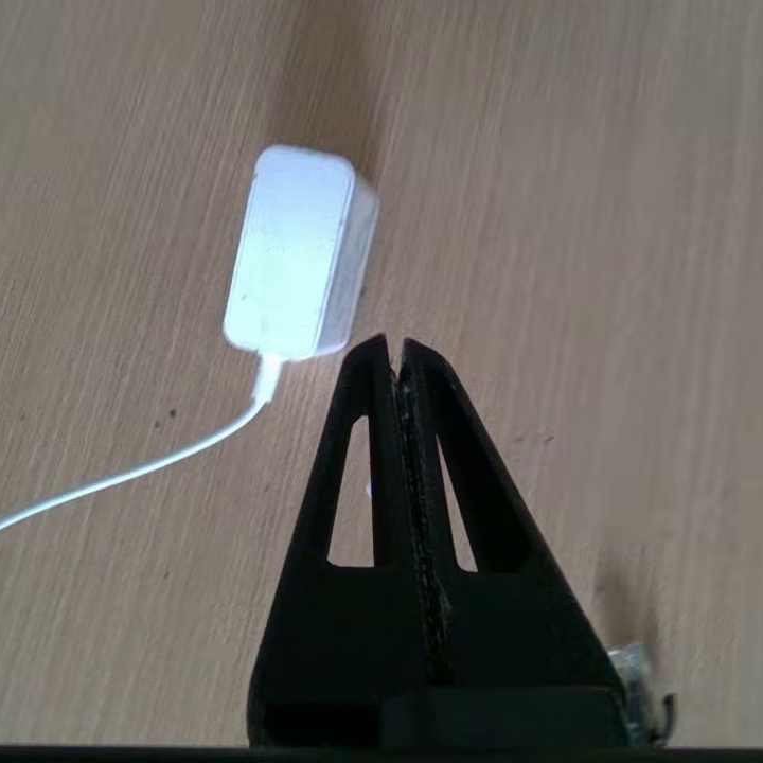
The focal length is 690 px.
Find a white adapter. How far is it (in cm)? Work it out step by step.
Position in the image: (313, 202)
Opposite edges: (280, 357), (323, 154)
Size in pixels = sqrt((323 - 280)^2 + (357 - 154)^2) = 208 px
Physical size ≈ 5.6 cm
Depth = focal length * physical size / size in pixels = 690 * 5.6 / 208 = 18.6 cm
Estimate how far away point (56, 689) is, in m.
0.22
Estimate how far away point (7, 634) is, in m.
0.23
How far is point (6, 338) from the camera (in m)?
0.25
